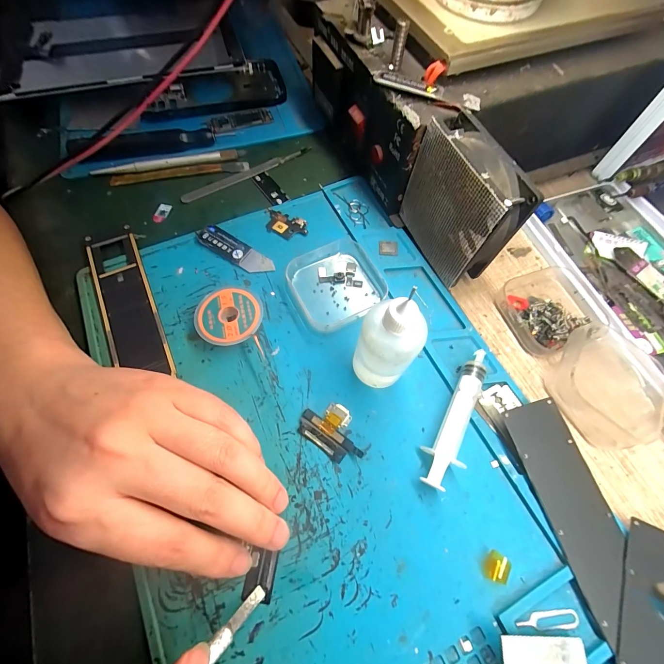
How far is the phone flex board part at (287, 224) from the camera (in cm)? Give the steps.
Endpoints: (269, 221), (307, 233)
Physical size ≈ 3.4 cm
Size in the image = √((307 − 269)² + (233 − 221)²) = 40 px
Focal length ≈ 320 px
Depth = focal length × physical size ÷ size in the image = 320 × 3.4 ÷ 40 = 27.2 cm
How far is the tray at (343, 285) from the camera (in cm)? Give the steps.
Endpoints: (296, 308), (375, 266)
Physical size ≈ 6.6 cm
Size in the image = √((375 − 296)² + (308 − 266)²) = 89 px
Depth = focal length × physical size ÷ size in the image = 320 × 6.6 ÷ 89 = 23.7 cm
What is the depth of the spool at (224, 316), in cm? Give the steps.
Endpoints: (193, 316), (262, 316)
Physical size ≈ 4.9 cm
Size in the image = 262 − 193 = 69 px
Depth = focal length × physical size ÷ size in the image = 320 × 4.9 ÷ 69 = 22.7 cm
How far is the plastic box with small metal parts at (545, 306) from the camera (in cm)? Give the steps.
Endpoints: (511, 332), (587, 291)
Physical size ≈ 6.3 cm
Size in the image = √((587 − 511)² + (332 − 291)²) = 86 px
Depth = focal length × physical size ÷ size in the image = 320 × 6.3 ÷ 86 = 23.4 cm
